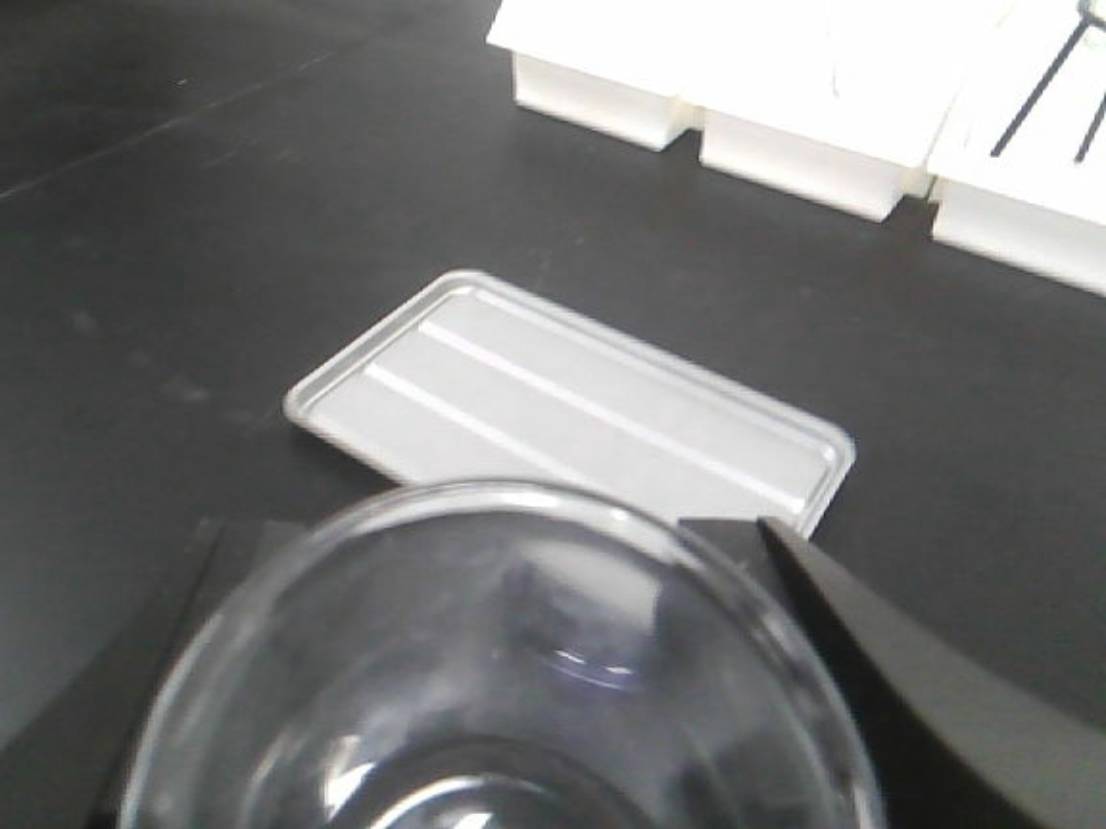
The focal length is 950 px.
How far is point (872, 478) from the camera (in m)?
0.444
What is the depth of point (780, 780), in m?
0.088
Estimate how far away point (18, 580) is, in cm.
38.9
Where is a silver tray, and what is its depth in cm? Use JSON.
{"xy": [484, 378], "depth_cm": 48.3}
